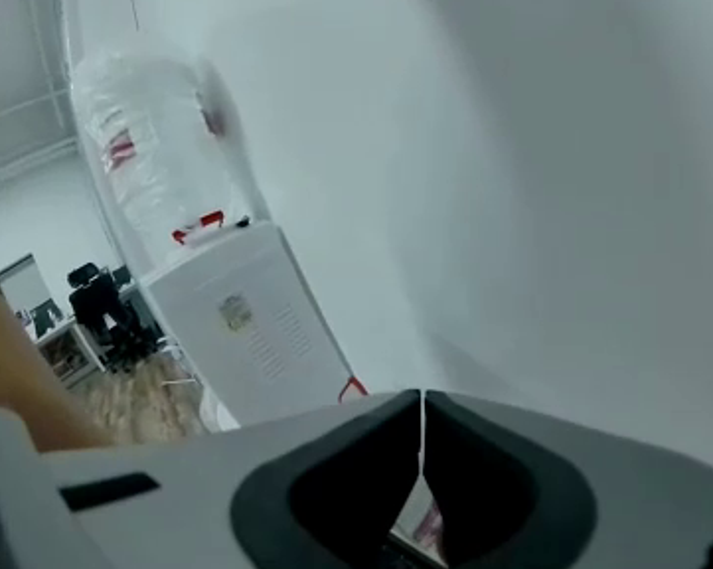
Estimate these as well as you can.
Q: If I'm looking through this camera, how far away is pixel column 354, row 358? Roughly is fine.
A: 73 cm
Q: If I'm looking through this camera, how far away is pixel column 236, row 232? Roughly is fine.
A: 62 cm
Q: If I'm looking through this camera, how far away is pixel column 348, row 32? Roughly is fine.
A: 30 cm
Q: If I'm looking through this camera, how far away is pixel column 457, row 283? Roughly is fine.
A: 38 cm
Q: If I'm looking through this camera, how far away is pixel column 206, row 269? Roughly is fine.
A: 57 cm
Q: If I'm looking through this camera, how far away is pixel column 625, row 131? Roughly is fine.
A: 16 cm
